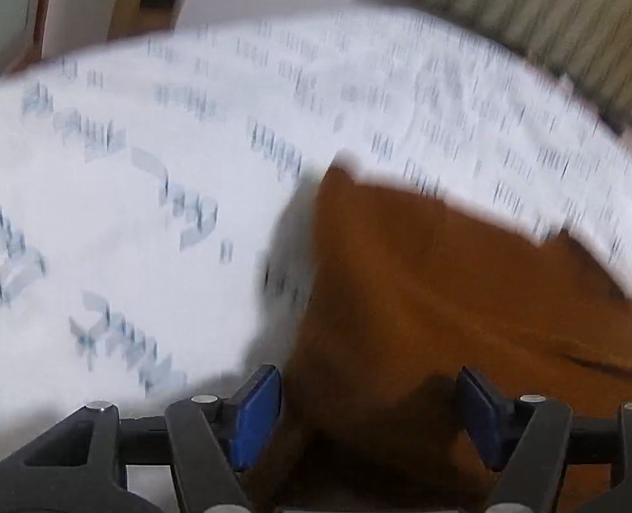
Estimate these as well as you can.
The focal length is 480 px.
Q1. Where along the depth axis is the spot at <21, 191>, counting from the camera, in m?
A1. The camera is 0.170 m from the spot at <21, 191>.

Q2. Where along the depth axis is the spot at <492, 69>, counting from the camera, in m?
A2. The camera is 0.539 m from the spot at <492, 69>.

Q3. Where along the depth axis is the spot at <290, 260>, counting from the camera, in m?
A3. The camera is 0.215 m from the spot at <290, 260>.

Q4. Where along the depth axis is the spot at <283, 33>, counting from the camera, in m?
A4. The camera is 0.409 m from the spot at <283, 33>.

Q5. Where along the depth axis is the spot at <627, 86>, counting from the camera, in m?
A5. The camera is 1.128 m from the spot at <627, 86>.

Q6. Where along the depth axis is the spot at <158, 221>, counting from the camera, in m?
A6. The camera is 0.193 m from the spot at <158, 221>.

